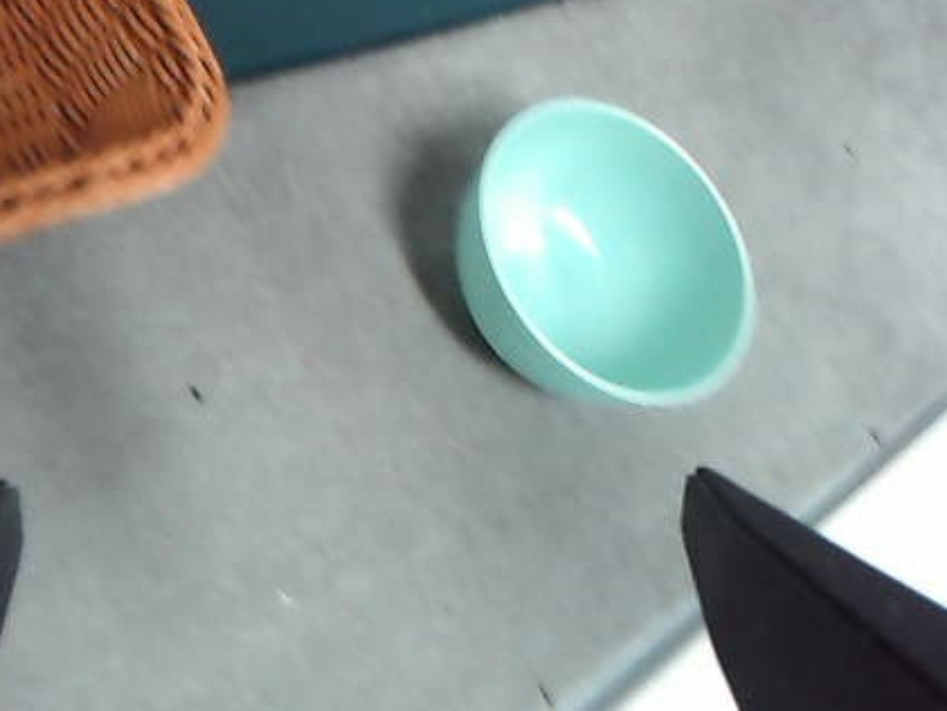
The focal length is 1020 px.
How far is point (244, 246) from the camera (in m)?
0.376
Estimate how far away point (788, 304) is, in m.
0.485
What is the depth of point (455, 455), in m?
0.379
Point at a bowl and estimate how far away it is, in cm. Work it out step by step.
Pixel: (606, 280)
Opposite edges: (457, 230), (749, 272)
Apparent size = sqrt((749 - 457)^2 + (272 - 230)^2) = 295 px
Physical size: about 11.9 cm
Distance = focal length * physical size / apparent size = 1020 * 11.9 / 295 = 41.1 cm
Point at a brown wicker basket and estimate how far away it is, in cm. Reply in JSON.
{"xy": [52, 93], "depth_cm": 35.7}
